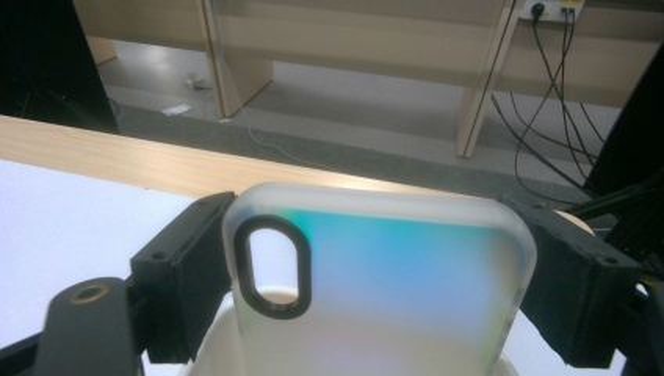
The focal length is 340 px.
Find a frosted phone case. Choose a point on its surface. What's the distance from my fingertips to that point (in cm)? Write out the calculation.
Where the fingertips would meet: pixel (359, 208), depth: about 11.2 cm
Frosted phone case: pixel (415, 262), depth: about 7.7 cm
Forward = object depth - fingertip depth = 7.7 - 11.2 = -3.5 cm
Right of the fingertips: about 1.0 cm
Down from the fingertips: about 1.0 cm
Distance = sqrt(forward^2 + right^2 + down^2) = sqrt((-3.5)^2 + 1.0^2 + 1.0^2) = 3.8 cm
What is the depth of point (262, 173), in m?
0.368
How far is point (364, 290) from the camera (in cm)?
8.2
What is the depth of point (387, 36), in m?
1.338
